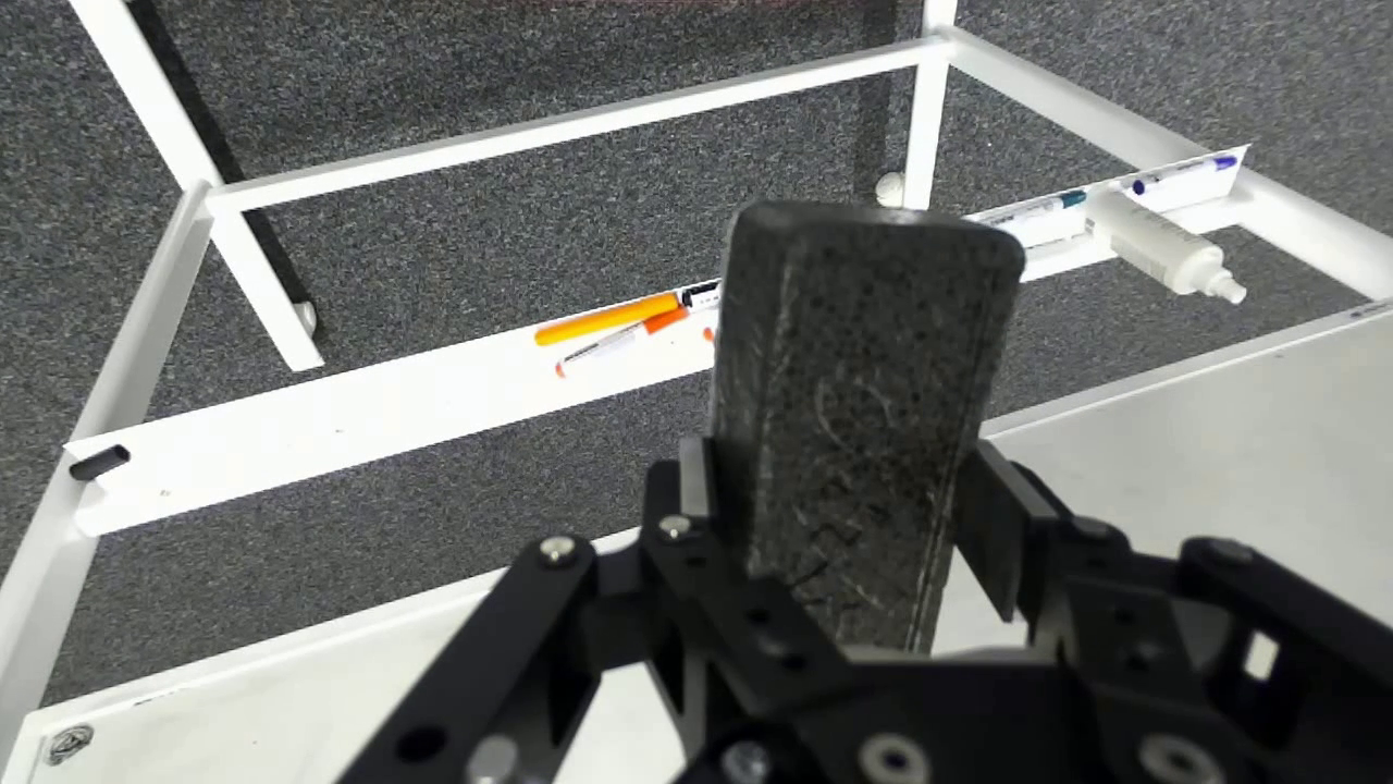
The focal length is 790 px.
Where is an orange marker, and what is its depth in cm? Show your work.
Position in the image: (660, 303)
Edge pixels: (536, 339), (678, 299)
Apparent size = √((678 − 536)² + (339 − 299)²) = 148 px
Real size ≈ 13.5 cm
Distance from the camera = focal length × real size ÷ apparent size = 790 × 13.5 ÷ 148 = 72.1 cm
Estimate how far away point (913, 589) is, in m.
0.163
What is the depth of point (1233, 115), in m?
1.931
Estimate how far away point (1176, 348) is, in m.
2.342
